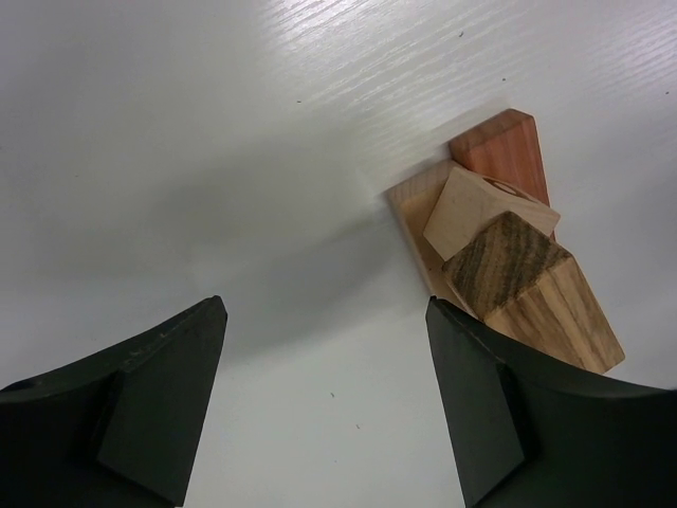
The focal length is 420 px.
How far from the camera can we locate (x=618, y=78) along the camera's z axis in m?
0.167

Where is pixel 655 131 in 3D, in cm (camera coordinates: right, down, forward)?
(14.1, -5.5, 18.4)

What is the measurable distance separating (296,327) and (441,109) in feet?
0.370

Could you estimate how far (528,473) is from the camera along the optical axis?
7.0cm

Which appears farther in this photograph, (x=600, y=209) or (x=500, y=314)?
(x=600, y=209)

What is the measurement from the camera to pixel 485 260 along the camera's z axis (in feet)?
0.406

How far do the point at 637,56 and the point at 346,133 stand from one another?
4.80 inches

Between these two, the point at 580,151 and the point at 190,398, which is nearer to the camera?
the point at 190,398

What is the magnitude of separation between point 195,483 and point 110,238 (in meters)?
0.159

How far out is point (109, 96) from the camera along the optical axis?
12.9cm

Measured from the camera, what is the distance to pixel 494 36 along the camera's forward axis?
0.147 m

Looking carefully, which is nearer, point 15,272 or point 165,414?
point 165,414

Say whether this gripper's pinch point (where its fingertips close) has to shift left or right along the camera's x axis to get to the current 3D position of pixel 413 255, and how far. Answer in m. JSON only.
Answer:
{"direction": "right", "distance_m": 0.039}

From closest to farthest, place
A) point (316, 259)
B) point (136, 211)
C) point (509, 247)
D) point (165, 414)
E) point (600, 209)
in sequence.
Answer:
point (165, 414) < point (509, 247) < point (136, 211) < point (316, 259) < point (600, 209)

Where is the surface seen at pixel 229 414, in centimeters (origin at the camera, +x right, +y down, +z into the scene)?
(-5.8, 8.2, 21.2)

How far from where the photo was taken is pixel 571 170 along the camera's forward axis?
0.185 meters

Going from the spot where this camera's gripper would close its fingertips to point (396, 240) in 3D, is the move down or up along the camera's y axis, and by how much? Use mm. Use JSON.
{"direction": "up", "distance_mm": 24}

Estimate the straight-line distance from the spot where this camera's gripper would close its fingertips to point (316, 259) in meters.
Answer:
0.033

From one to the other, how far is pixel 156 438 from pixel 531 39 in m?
0.174

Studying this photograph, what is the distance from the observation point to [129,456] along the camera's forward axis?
83mm

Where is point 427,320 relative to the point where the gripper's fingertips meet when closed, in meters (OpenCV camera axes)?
(0.037, 0.005, -0.003)

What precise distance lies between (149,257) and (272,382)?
0.291 ft

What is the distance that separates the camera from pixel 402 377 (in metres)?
0.229

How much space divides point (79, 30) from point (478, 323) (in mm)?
140

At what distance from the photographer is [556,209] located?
7.62 inches

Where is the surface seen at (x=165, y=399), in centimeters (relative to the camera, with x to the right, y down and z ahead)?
(-4.3, 3.5, 9.9)

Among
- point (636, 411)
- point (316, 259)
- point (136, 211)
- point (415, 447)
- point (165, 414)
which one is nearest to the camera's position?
point (636, 411)
